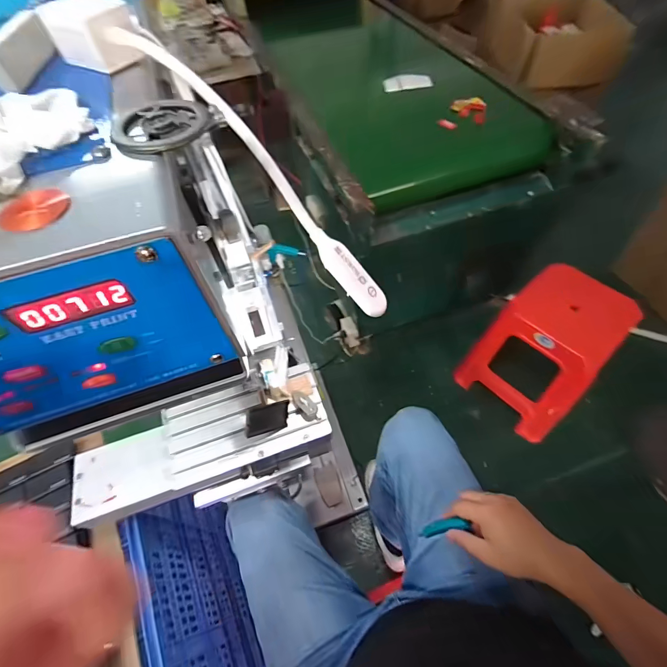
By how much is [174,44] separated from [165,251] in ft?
5.46

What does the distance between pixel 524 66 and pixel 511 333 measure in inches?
52.58

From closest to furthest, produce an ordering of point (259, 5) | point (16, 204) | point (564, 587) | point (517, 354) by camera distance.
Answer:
point (16, 204) → point (564, 587) → point (517, 354) → point (259, 5)

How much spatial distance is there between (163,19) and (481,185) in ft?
4.54

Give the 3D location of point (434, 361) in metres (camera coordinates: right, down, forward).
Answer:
(0.403, 0.111, 1.411)

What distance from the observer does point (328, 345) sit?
143.8 centimetres

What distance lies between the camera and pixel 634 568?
1277mm

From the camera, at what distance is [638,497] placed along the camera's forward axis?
4.068ft

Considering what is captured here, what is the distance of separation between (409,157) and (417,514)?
110.2 cm

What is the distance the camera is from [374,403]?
1.45 m

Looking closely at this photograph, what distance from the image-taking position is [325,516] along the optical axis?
109.6 centimetres

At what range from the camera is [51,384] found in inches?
8.44

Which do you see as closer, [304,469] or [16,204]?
[16,204]

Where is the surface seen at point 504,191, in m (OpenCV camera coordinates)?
(0.526, -0.437, 1.093)

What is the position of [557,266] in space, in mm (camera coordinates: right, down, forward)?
(672, -202, 1062)

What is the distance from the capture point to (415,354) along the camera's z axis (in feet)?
4.69

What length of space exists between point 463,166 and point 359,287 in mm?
1028

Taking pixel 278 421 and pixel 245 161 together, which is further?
pixel 245 161

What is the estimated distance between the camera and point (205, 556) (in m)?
0.85

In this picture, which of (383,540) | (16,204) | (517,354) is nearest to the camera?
(16,204)

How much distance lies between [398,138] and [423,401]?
966 millimetres

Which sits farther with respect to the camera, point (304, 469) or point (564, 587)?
point (304, 469)

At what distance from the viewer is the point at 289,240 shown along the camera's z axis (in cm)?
217.9
